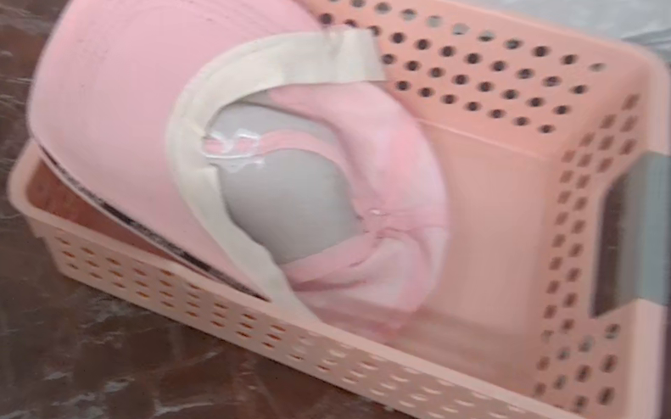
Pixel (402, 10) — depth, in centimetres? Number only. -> 38.7
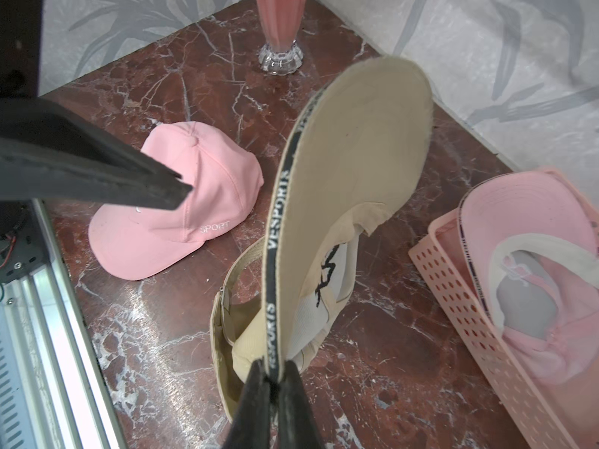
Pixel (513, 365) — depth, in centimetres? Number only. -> 30.3
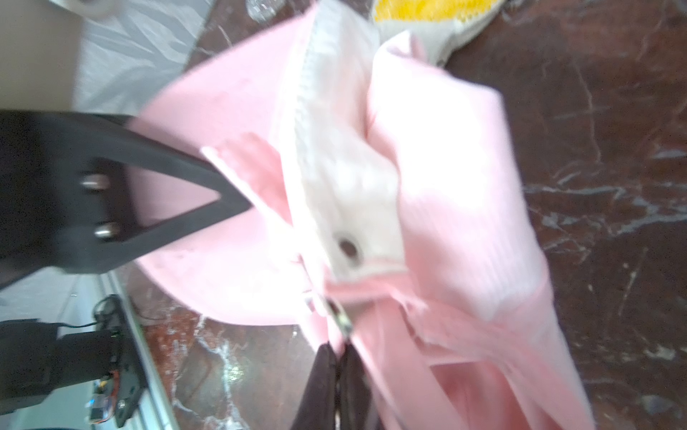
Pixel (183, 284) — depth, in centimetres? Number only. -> 14.4
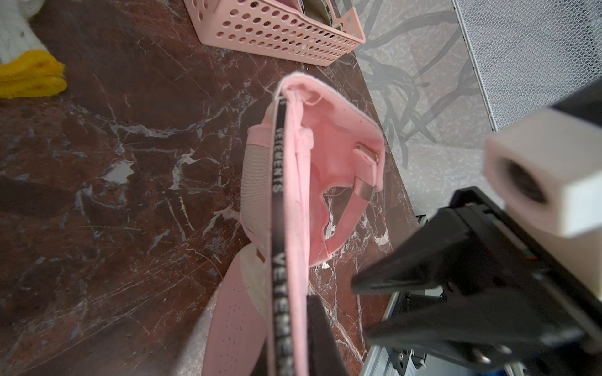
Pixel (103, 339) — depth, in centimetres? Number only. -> 13.8
